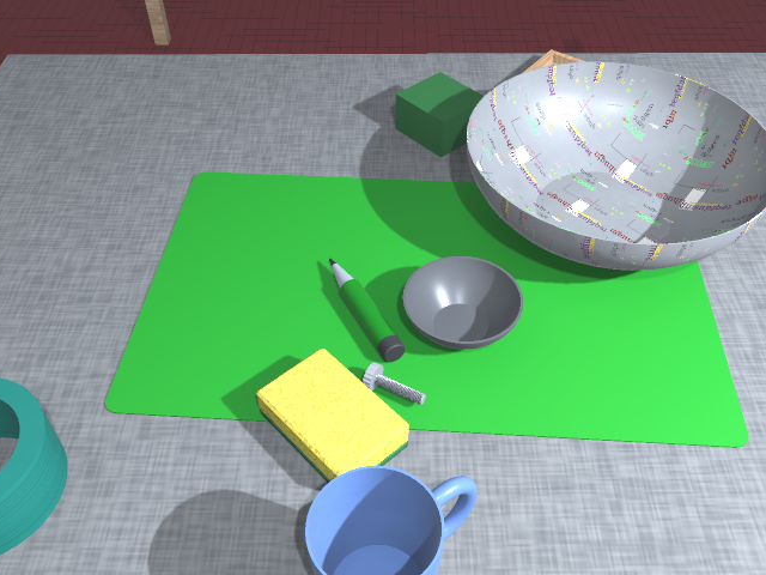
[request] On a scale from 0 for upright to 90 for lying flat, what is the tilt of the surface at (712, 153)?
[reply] 42 degrees
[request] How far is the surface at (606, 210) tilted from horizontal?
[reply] 0 degrees
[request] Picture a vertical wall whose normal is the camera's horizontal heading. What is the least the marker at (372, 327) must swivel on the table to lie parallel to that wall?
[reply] 63 degrees
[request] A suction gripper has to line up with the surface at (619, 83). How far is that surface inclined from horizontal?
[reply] 72 degrees
